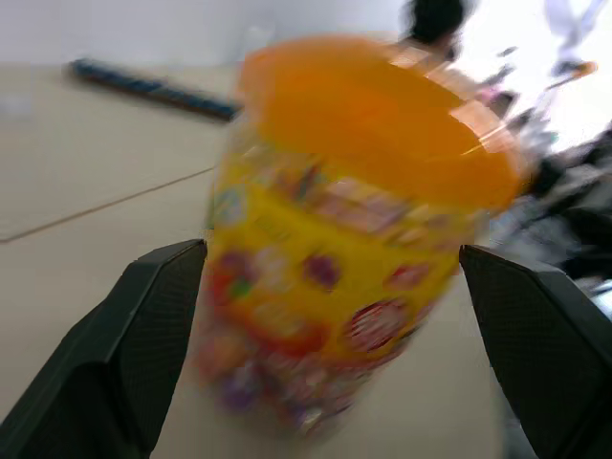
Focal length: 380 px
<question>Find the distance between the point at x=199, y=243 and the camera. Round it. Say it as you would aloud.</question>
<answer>Ten centimetres</answer>
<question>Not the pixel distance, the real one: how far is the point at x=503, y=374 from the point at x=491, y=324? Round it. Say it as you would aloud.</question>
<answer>One centimetre</answer>
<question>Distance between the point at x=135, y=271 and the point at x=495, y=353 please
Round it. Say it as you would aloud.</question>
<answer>Eight centimetres</answer>
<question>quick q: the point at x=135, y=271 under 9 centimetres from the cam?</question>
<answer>Yes</answer>
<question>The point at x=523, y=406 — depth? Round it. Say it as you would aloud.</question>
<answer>Seven centimetres</answer>
